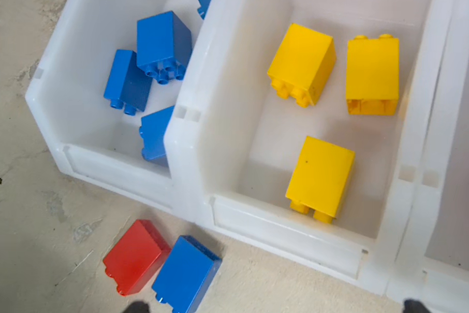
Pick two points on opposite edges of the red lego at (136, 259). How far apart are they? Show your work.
True span ≈ 3.6 cm
Edges: (117, 242), (153, 274)
Span in pixels = √((153 − 117)² + (274 − 242)²) = 48 px
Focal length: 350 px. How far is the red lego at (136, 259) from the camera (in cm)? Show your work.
Distance = focal length × true span / span in pixels = 350 × 3.6 / 48 = 26.2 cm
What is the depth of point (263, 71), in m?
0.254
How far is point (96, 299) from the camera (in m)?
0.268
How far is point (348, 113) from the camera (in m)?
0.251
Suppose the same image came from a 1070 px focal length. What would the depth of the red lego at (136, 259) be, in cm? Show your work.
Distance = focal length × true span / span in pixels = 1070 × 3.6 / 48 = 80.2 cm
